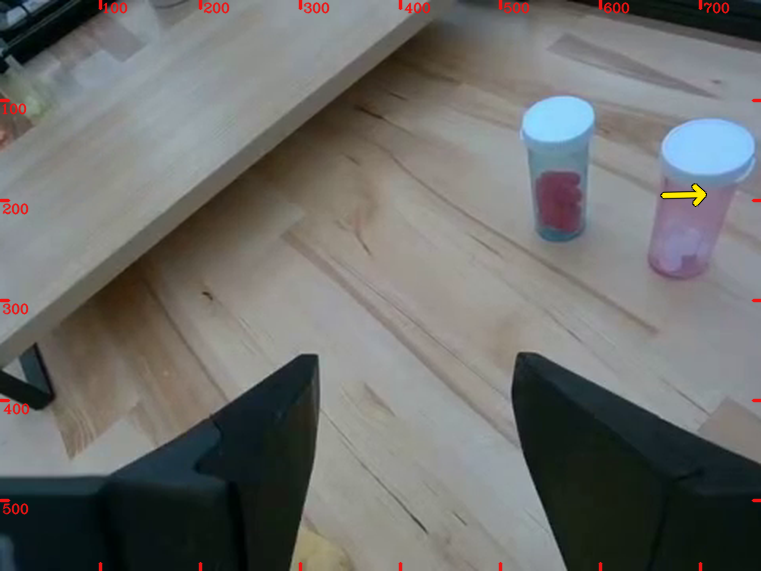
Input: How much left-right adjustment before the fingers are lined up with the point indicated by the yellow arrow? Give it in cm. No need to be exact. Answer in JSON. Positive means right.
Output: {"right_cm": 10}
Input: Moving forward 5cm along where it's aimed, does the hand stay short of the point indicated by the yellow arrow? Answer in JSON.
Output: {"estimate": true}
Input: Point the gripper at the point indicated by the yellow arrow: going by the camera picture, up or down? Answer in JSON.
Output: {"estimate": "up"}
